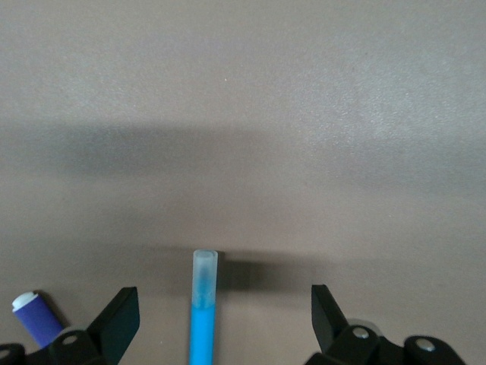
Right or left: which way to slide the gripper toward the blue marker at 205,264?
left
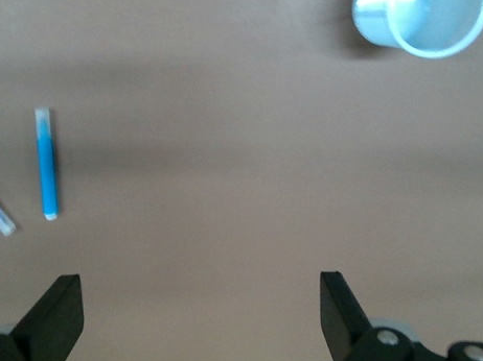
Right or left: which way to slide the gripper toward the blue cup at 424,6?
right
